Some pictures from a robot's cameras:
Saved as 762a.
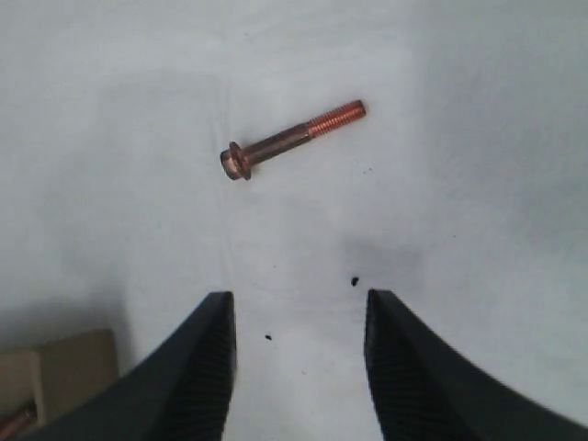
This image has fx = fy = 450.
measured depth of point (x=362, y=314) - 223 mm
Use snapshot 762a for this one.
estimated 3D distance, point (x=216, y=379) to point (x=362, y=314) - 138 mm
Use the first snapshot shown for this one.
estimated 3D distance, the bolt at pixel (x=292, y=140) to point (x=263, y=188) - 31 mm
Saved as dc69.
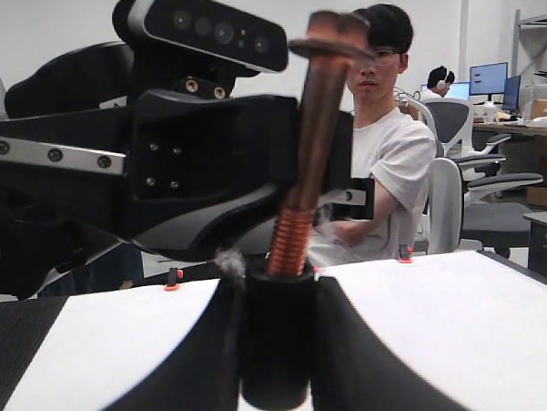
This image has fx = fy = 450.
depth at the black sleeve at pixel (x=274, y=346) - 101 mm
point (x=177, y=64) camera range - 204 mm
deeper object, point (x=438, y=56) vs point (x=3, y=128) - Point (x=438, y=56)
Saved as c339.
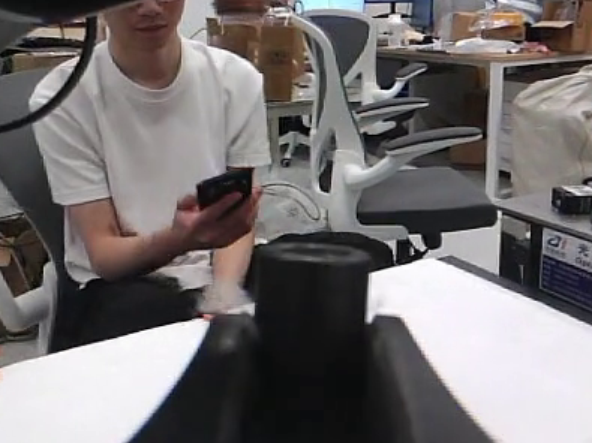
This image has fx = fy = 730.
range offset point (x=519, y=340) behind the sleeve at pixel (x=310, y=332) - 511 mm
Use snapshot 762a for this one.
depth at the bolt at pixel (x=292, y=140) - 234 mm
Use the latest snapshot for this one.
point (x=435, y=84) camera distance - 3609 mm
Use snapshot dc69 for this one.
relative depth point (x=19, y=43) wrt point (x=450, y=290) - 2669 mm
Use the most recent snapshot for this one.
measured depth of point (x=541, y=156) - 3133 mm
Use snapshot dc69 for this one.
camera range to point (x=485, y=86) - 4175 mm
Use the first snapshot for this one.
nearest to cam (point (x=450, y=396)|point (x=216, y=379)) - Point (x=450, y=396)
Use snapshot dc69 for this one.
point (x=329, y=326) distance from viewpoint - 90 mm
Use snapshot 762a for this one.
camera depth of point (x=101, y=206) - 262 mm
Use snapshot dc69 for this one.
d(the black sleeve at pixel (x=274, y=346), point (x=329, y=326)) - 17 mm
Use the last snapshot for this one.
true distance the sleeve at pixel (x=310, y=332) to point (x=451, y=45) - 3517 mm
